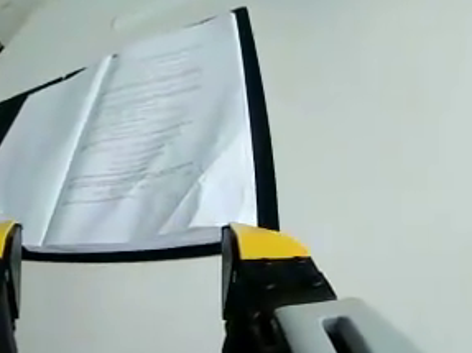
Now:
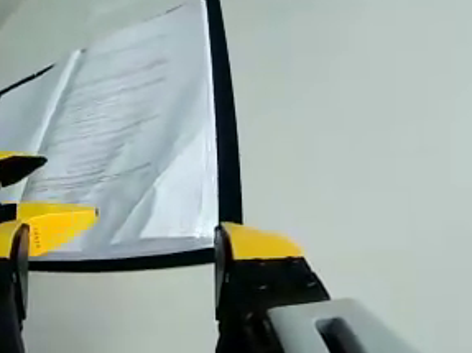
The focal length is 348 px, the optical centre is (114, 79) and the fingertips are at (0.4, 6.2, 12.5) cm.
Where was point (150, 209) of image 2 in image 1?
[196, 203]
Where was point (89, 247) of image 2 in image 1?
[136, 237]
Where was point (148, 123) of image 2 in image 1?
[188, 126]
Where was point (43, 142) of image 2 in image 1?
[80, 141]
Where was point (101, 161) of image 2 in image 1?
[142, 160]
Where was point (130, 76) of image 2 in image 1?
[166, 82]
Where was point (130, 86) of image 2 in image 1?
[166, 91]
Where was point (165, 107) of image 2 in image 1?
[203, 112]
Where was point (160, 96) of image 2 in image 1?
[197, 101]
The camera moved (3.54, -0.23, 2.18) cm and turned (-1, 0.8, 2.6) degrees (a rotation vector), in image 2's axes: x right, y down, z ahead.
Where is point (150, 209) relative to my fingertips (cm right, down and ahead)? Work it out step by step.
Same point in image 1: (196, 203)
Lens distortion: too large to triangulate
Depth by eye ≈ 20.8 cm
Right of the camera ≈ 2.2 cm
Down from the camera ≈ 8.2 cm
From the fingertips = (right, down, depth) - fingertips = (2.2, 8.2, 20.8) - (0.4, 6.2, 12.5) = (1.8, 2.0, 8.3) cm
If I closed now, would that point be between the fingertips? no
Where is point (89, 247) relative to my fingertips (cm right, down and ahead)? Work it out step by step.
Same point in image 1: (136, 237)
Lens distortion: too large to triangulate
Depth by eye ≈ 21.9 cm
Right of the camera ≈ -1.7 cm
Down from the camera ≈ 11.5 cm
From the fingertips = (right, down, depth) - fingertips = (-1.7, 11.5, 21.9) - (0.4, 6.2, 12.5) = (-2.1, 5.3, 9.4) cm
If I closed now, would that point be between the fingertips? no
